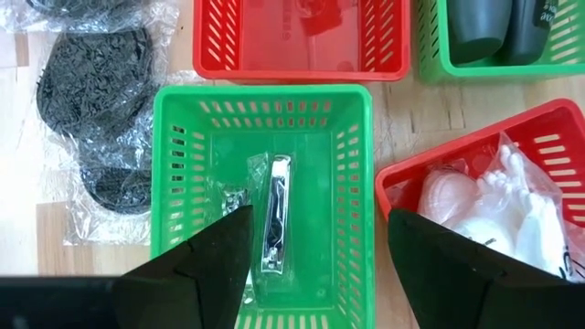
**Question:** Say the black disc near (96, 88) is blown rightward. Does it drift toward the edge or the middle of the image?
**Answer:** The middle.

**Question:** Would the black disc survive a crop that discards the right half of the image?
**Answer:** Yes.

